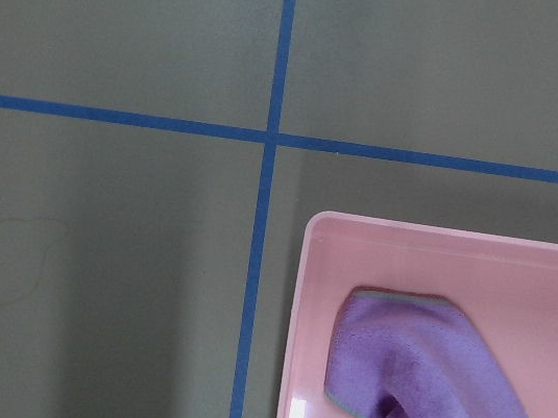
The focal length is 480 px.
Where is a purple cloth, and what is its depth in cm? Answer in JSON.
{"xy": [413, 371], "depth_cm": 34.9}
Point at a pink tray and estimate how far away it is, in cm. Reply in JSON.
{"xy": [543, 302], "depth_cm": 41.4}
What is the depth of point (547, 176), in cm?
41.8
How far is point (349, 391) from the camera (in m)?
0.393
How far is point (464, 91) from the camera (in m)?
0.416
